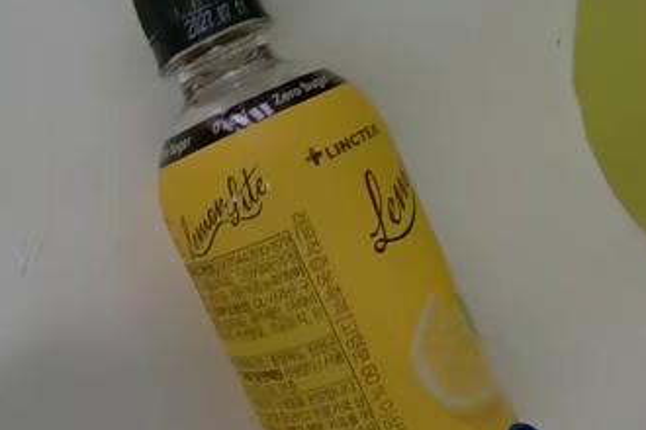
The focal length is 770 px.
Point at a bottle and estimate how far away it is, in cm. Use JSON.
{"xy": [298, 223], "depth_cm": 17.3}
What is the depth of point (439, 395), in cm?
17.9
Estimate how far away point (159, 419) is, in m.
0.225
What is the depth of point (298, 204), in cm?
17.2
